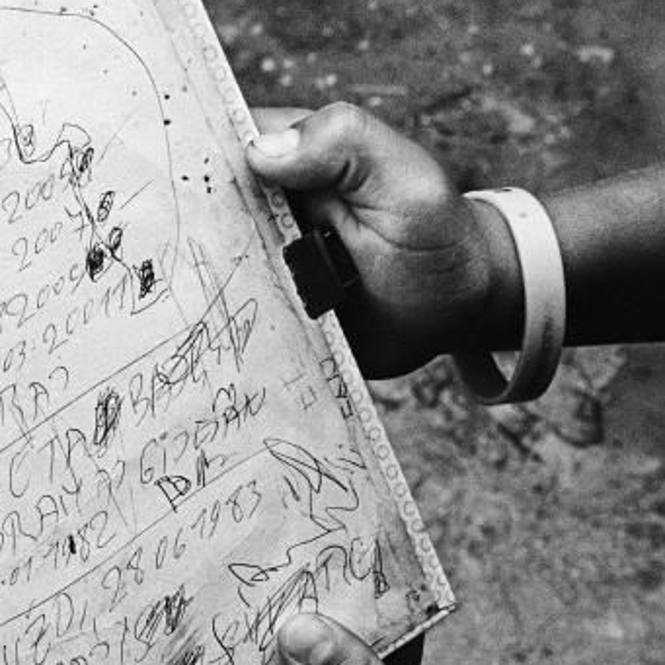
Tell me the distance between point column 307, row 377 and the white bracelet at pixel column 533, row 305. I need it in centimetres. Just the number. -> 7.4
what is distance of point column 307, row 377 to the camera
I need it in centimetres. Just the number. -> 46.1
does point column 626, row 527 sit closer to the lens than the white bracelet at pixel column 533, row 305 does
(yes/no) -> No.
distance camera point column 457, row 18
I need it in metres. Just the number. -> 0.654
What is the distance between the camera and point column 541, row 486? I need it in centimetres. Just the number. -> 63.0
